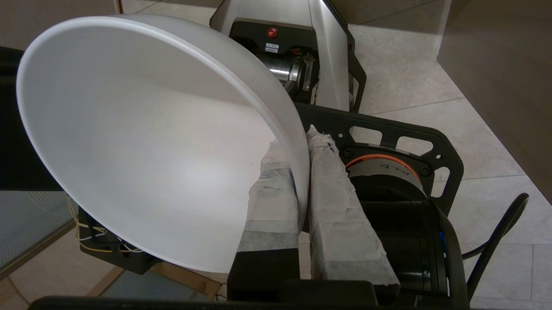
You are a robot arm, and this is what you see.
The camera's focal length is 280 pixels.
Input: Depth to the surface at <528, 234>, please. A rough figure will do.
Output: 1136 mm
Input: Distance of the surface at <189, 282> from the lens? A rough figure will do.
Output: 2094 mm
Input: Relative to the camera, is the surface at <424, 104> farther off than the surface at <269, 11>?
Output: yes
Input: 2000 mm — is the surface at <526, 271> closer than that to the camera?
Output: yes
